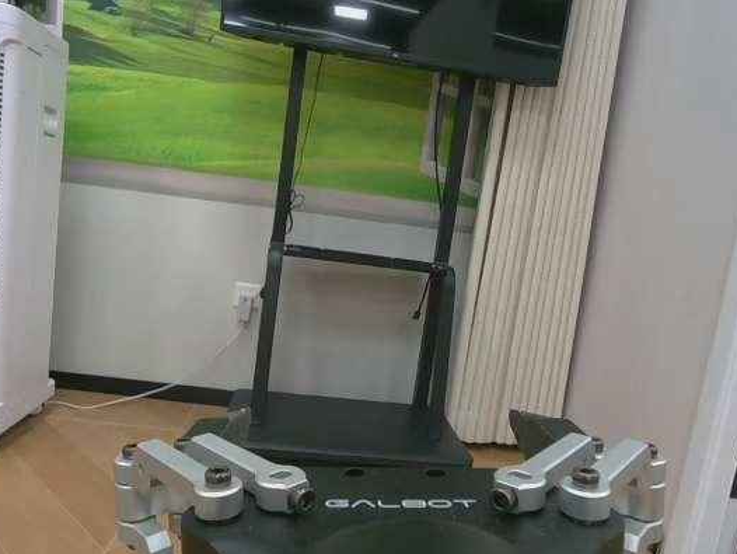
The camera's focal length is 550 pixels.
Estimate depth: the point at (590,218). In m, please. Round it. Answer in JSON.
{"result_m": 1.7}
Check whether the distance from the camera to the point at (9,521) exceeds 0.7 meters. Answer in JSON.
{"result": true}
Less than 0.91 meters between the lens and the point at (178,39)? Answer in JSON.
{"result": false}
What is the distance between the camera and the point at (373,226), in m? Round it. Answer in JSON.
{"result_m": 1.8}
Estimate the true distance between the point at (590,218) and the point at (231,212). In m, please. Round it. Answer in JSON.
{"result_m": 1.1}
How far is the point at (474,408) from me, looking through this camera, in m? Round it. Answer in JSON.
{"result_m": 1.8}
